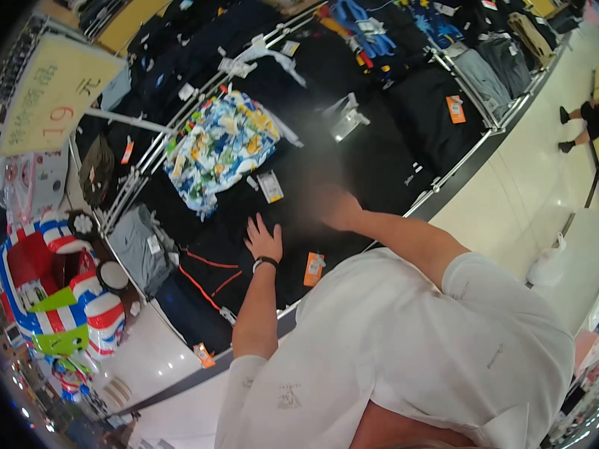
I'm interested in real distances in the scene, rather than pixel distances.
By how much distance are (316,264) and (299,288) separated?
87 millimetres

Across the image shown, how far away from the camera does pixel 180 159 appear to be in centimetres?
62.2

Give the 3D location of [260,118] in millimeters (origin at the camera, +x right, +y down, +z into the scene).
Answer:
(-120, -308, 621)

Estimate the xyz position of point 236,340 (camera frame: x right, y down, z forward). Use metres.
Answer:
(-0.128, 0.228, 0.401)

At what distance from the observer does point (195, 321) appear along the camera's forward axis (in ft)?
2.62

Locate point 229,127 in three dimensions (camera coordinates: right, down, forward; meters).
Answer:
(-0.195, -0.262, 0.572)

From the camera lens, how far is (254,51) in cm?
55.1

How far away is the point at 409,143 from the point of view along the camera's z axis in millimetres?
646

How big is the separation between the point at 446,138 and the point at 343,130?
401 mm

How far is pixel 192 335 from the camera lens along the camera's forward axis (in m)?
0.79

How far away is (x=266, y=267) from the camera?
57.4cm

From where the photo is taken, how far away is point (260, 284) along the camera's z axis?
1.718 ft

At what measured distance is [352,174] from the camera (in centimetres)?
67.5

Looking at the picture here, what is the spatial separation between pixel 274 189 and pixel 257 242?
0.532 feet

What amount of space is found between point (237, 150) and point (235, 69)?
0.25 m

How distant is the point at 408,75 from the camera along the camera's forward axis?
58.4cm
